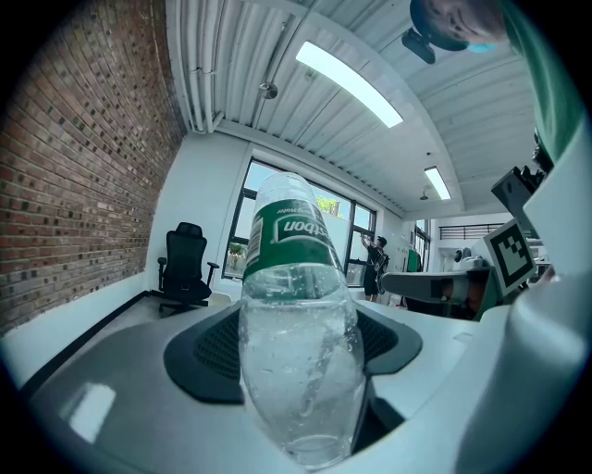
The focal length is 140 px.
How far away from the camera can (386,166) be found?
7.422 feet

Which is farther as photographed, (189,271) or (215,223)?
(215,223)

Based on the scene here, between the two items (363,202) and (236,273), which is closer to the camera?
(236,273)

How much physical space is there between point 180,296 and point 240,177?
1.771 meters

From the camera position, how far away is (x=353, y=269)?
335.3cm

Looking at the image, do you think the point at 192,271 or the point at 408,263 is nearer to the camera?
the point at 192,271

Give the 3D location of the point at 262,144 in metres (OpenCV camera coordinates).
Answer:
(-0.550, -1.533, 2.070)

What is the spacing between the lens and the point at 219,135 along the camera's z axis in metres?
1.814

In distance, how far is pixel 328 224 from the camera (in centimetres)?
302.2

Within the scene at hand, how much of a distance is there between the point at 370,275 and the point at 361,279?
109.2cm

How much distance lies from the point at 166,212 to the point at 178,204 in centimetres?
19.8

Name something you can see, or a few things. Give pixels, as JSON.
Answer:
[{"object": "bottle", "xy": [299, 325]}]

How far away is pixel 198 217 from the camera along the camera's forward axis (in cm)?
171.1

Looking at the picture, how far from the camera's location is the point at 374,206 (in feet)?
11.344

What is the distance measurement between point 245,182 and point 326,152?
158.4cm

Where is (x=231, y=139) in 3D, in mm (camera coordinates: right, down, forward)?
(-1038, -1588, 1905)

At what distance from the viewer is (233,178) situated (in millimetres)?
1929

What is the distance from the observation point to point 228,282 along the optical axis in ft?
6.342
